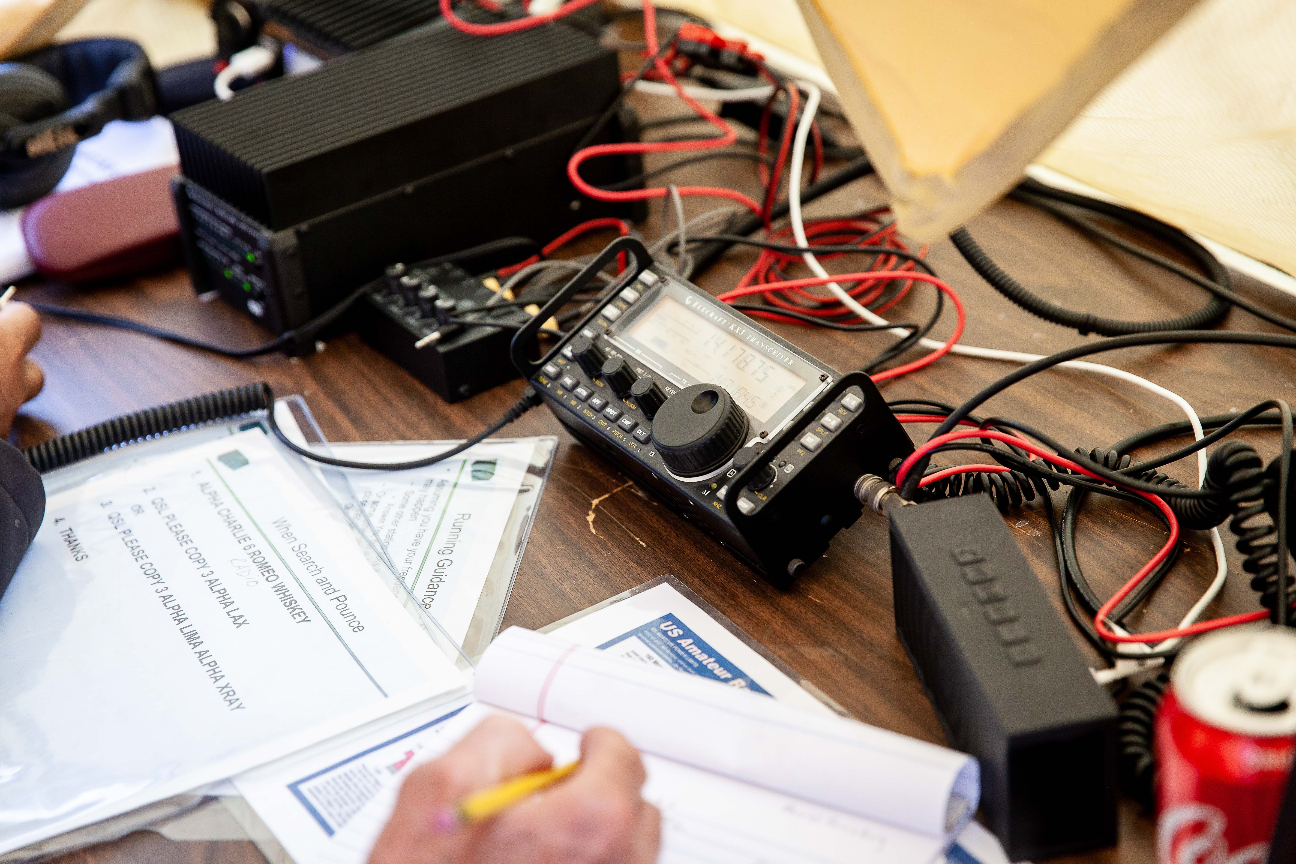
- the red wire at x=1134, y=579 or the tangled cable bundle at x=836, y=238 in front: the red wire
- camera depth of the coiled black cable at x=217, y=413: 0.862 m
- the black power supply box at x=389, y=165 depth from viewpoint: 0.896 m
